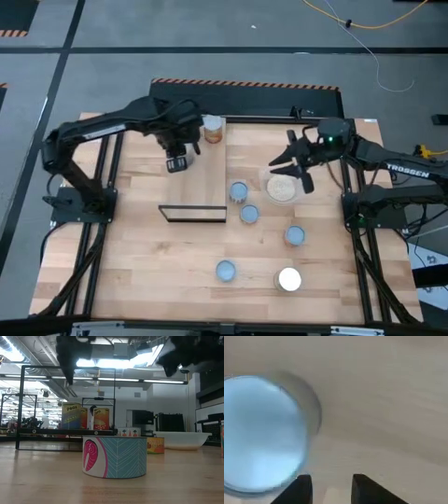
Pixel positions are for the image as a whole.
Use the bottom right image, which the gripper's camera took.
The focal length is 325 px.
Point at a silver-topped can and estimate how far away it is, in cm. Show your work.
Position in the image: (249, 434)
Edge pixels: (248, 375), (261, 496)
Size in pixels = sqrt((261 - 248)**2 + (496 - 375)**2) = 122 px
Actual size ~ 6.6 cm
Distance = focal length * actual size / size in pixels = 325 * 6.6 / 122 = 17.6 cm
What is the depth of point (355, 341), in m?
0.25
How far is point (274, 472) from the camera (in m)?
0.17
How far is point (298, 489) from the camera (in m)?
0.09
